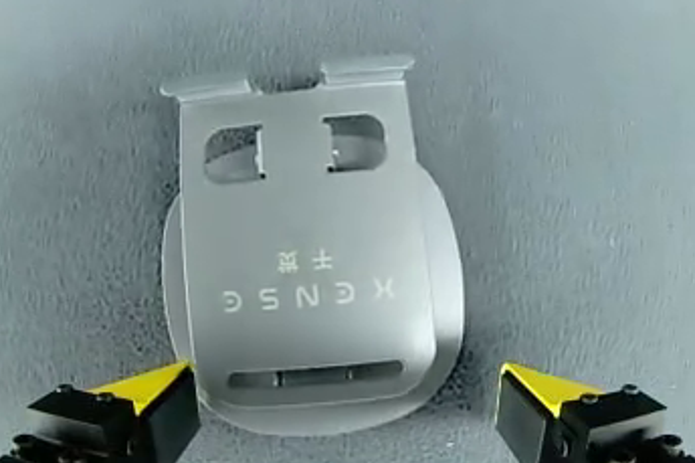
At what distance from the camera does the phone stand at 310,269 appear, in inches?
around 3.9 in

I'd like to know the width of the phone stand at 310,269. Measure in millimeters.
around 82 mm

